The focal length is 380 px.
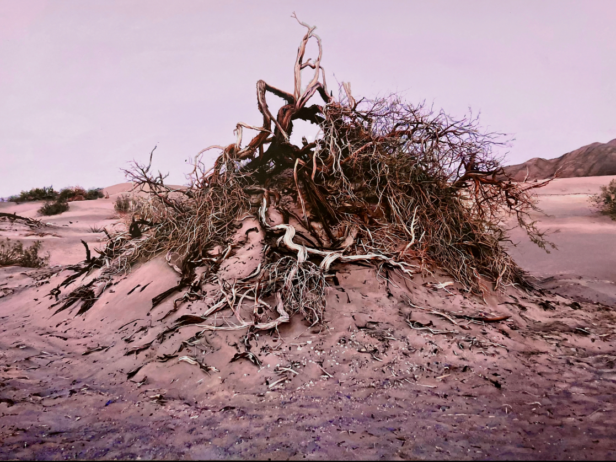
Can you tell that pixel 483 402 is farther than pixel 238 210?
No

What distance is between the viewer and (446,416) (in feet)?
9.19

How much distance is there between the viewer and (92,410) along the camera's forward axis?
119 inches

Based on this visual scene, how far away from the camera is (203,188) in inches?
220

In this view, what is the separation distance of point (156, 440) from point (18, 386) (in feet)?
6.12

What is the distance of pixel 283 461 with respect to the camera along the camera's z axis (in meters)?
2.36

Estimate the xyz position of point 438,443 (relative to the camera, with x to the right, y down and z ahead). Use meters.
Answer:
(0.86, 1.40, 2.51)

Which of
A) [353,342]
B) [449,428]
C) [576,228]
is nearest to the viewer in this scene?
[449,428]

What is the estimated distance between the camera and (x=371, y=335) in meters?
3.74

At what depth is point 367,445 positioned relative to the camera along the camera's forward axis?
2478mm

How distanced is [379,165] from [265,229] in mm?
1772

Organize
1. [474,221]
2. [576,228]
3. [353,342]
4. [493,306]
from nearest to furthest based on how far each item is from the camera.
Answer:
[353,342]
[493,306]
[474,221]
[576,228]

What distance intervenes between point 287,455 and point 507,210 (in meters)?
4.69

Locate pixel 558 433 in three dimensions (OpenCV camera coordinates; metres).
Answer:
(1.76, 1.42, 2.67)

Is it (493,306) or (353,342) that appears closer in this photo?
(353,342)

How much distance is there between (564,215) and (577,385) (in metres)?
9.38

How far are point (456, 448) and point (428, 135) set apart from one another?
4.09 m

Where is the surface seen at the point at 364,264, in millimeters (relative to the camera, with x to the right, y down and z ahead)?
(679, 402, 4584)

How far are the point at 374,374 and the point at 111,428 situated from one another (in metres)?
2.10

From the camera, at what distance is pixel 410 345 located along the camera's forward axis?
3.65 metres

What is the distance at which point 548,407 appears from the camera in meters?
2.99

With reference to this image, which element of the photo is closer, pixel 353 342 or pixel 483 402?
pixel 483 402

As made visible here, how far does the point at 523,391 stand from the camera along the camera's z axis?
319cm
